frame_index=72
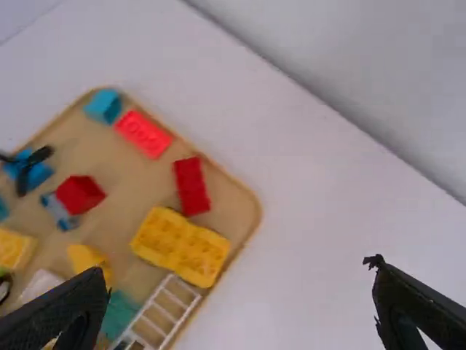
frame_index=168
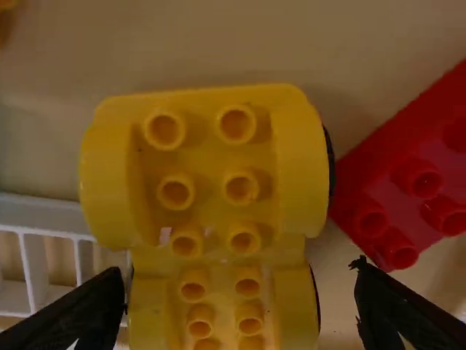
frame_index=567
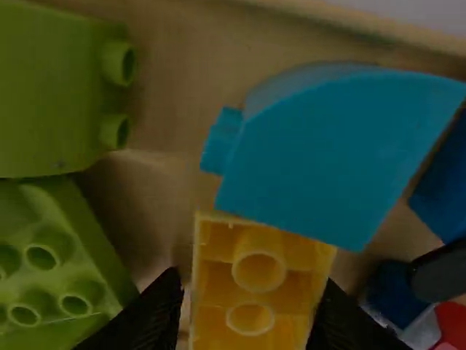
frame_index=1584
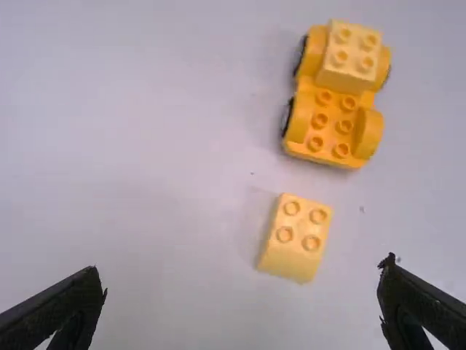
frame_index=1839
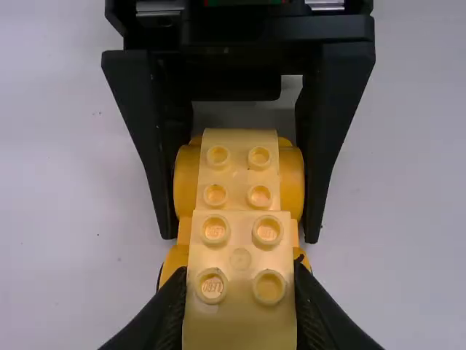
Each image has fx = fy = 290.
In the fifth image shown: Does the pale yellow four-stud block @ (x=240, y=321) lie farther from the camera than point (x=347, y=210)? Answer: no
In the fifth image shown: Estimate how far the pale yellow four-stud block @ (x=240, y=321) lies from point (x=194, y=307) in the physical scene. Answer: 14 mm
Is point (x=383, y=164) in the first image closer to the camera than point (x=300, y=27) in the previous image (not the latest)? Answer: no
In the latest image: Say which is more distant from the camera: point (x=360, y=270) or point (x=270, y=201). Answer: point (x=360, y=270)
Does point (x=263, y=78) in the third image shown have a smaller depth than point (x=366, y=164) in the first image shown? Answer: yes
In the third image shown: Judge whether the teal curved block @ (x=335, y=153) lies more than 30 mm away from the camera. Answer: yes
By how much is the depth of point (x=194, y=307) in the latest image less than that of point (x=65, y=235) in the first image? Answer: 221 mm
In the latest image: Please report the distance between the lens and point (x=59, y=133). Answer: 167 mm
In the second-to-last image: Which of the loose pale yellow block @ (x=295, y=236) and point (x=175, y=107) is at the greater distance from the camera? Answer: point (x=175, y=107)
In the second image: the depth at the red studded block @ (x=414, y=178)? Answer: 72 mm
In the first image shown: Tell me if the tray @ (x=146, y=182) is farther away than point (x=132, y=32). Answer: no
